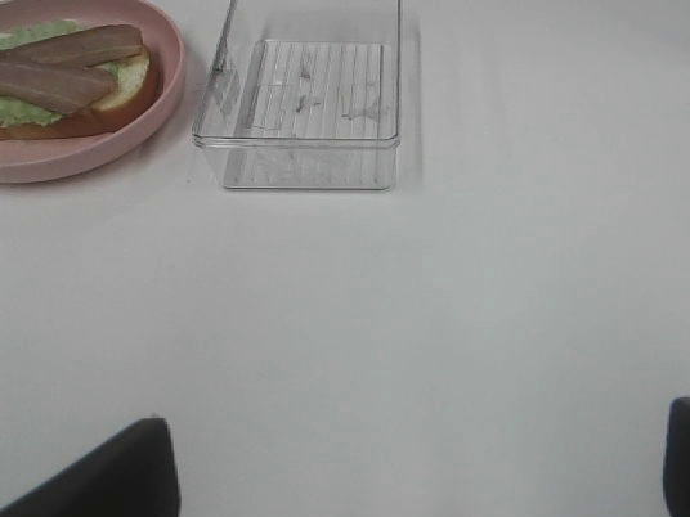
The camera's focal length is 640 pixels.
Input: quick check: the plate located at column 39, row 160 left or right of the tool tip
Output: left
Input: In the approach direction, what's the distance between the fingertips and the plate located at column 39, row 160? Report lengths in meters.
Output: ~0.328 m
